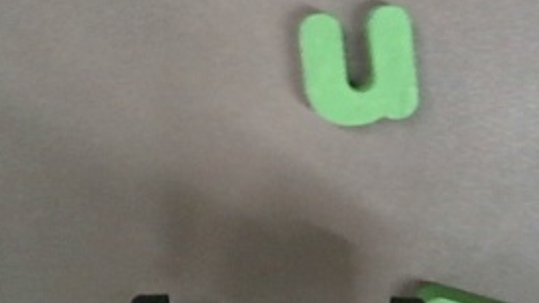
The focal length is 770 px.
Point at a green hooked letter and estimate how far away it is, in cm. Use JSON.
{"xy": [390, 93], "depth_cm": 15.8}
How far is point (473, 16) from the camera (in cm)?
16.5
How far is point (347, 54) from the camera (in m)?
0.164
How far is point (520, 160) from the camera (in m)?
0.169
